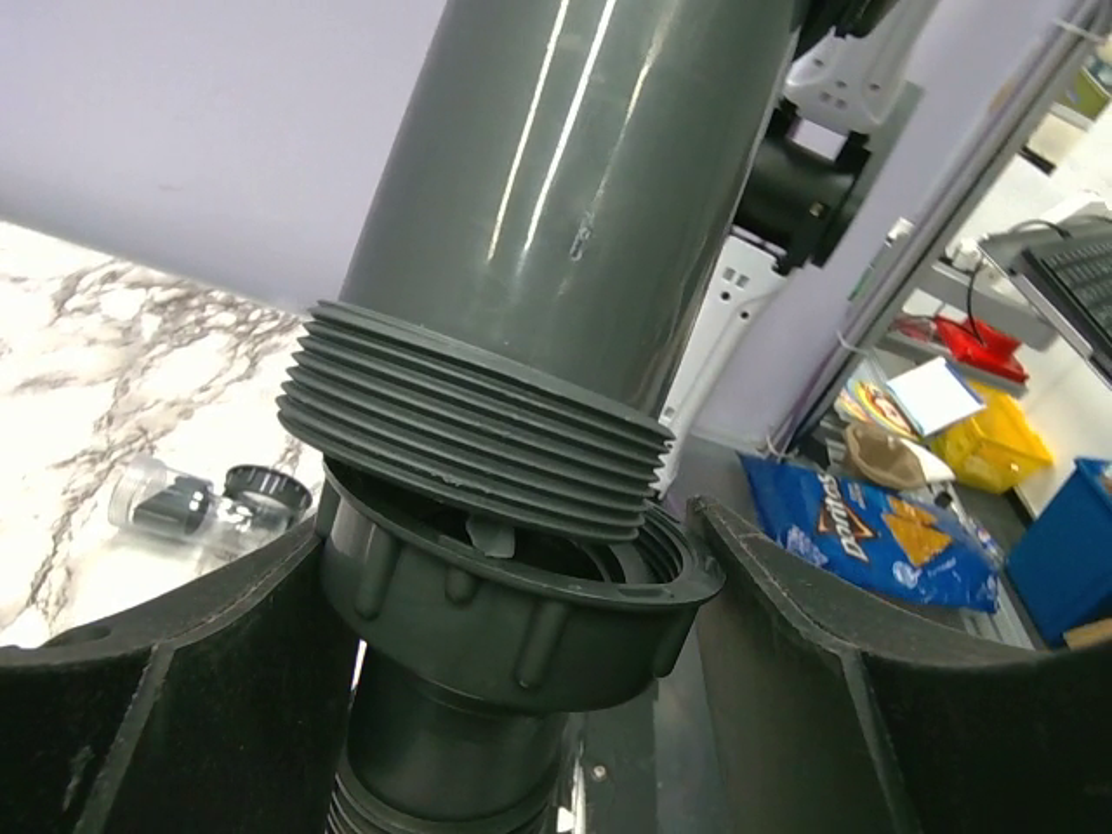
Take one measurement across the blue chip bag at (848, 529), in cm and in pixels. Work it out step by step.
Actual span ≈ 29.3 cm
Edge pixels: (754, 498), (996, 579)
Span in the image = √((996 - 754)² + (579 - 498)²) = 255 px
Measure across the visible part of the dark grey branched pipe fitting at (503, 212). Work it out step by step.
Actual span ≈ 5.1 cm
Edge pixels: (385, 175), (708, 278)
Span in the image = √((708 - 385)² + (278 - 175)²) = 339 px
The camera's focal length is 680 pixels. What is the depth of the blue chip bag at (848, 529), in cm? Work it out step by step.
Depth = focal length × actual span / span in the image = 680 × 29.3 / 255 = 78.1 cm
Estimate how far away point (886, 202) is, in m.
0.701
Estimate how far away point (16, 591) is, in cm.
46.1
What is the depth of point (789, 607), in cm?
8.5
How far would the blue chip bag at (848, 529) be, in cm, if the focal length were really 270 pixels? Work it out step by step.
Depth = focal length × actual span / span in the image = 270 × 29.3 / 255 = 31.0 cm
